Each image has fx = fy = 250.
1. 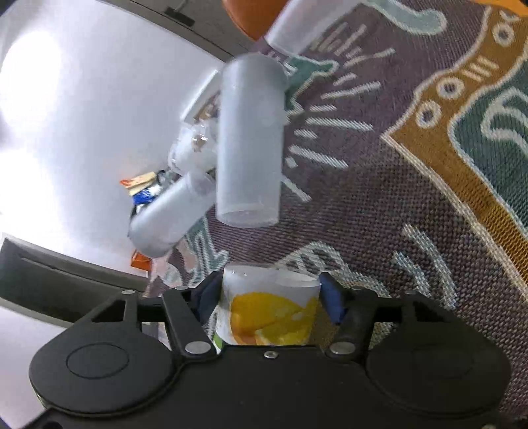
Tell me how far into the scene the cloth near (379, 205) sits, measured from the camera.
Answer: ~15.3 cm.
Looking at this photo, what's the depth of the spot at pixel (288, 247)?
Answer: ~20.6 cm.
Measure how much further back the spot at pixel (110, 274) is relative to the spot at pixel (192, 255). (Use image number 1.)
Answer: ~196.8 cm.
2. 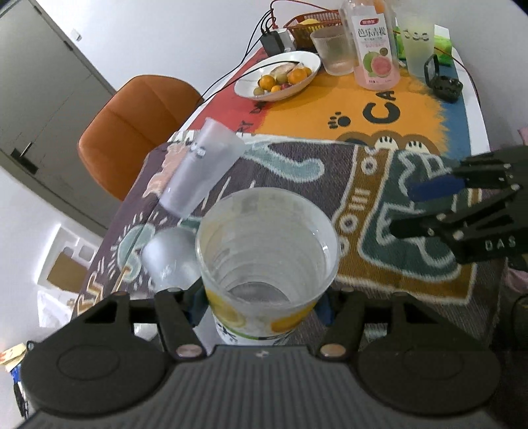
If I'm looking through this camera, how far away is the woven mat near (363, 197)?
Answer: ~27.9 cm.
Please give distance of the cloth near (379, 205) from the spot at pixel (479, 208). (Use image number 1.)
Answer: ~6.8 cm.
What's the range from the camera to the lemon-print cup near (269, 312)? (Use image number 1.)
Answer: ~10.8 cm.
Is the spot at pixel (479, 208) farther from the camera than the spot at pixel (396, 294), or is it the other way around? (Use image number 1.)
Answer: The spot at pixel (396, 294).
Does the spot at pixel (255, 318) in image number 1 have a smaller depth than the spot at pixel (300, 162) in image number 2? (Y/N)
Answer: Y.
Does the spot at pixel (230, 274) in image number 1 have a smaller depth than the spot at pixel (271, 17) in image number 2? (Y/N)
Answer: Y.
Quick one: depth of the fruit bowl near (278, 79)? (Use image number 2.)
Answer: ~46.3 cm.
